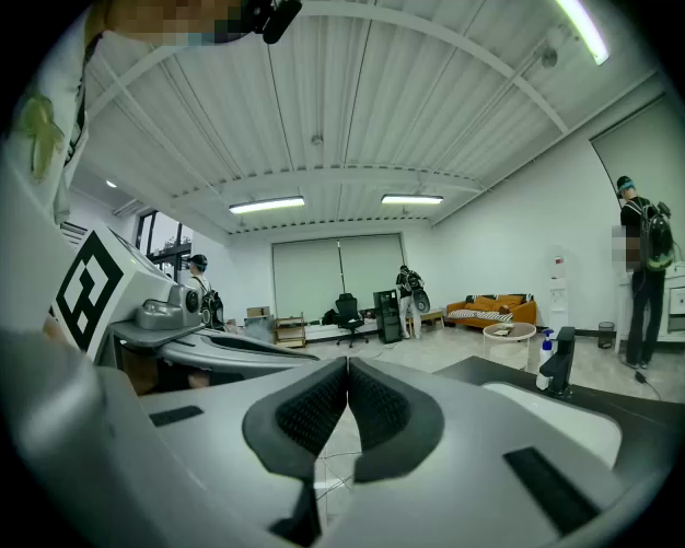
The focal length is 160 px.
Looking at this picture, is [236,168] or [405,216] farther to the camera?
[405,216]

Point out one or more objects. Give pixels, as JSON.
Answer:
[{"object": "faucet", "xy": [558, 365]}]

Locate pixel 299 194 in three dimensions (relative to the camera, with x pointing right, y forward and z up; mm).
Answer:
(-788, 2805, 1446)

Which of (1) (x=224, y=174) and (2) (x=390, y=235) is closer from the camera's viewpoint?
(1) (x=224, y=174)

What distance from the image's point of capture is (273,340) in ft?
11.253

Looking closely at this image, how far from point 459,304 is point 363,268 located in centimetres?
249.7

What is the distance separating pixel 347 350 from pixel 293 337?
55.67 inches

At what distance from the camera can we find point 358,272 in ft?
13.948

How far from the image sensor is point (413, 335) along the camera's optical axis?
3308 millimetres

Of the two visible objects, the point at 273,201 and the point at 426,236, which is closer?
the point at 273,201

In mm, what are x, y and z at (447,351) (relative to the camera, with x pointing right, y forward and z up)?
(1643, 2214, -1230)

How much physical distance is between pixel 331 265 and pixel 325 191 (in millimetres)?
1885

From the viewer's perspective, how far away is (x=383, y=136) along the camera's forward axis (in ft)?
5.550

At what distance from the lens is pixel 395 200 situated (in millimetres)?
2631

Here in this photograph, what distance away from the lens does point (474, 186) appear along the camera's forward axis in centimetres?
250.5

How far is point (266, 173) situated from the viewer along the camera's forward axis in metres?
2.147

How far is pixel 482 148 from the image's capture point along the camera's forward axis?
66.41 inches

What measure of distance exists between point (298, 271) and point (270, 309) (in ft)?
3.767
